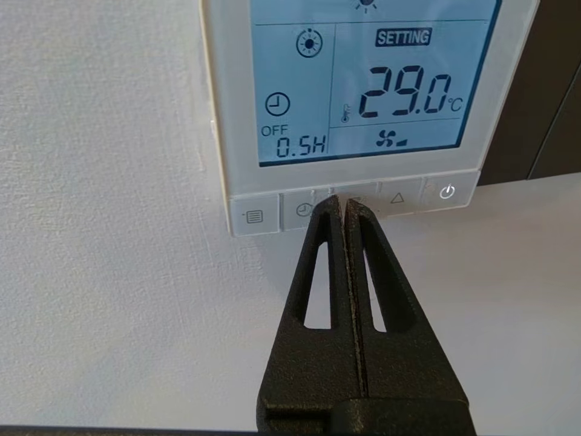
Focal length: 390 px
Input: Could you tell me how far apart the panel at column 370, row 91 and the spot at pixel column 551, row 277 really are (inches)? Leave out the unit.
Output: 7
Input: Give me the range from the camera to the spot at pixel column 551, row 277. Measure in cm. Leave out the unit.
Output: 22
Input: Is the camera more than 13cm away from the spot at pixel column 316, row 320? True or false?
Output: True.
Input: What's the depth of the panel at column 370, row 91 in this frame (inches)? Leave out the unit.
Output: 4
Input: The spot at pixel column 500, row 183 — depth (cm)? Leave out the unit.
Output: 15
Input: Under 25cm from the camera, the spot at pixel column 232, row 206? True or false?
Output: True.
